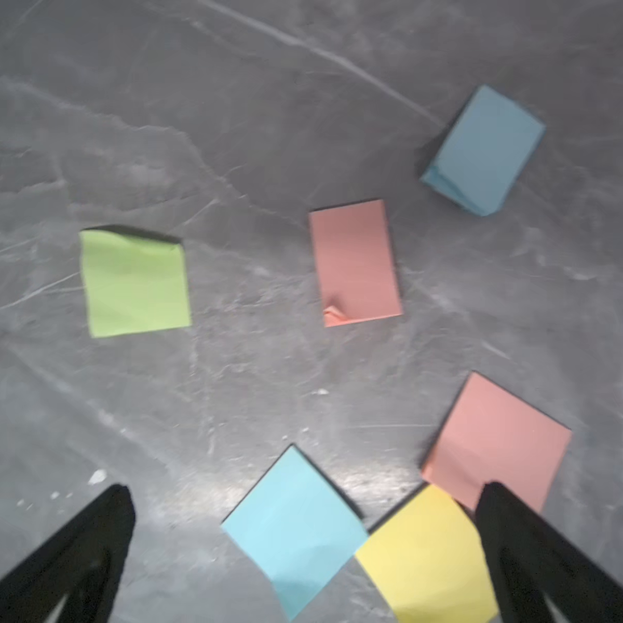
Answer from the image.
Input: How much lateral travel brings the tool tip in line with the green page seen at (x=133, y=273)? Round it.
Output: 12 cm left, approximately.
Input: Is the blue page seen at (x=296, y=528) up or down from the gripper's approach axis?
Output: The gripper should go down.
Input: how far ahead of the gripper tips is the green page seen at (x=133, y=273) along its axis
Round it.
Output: Around 17 cm forward.
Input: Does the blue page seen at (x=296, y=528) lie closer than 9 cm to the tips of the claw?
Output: no
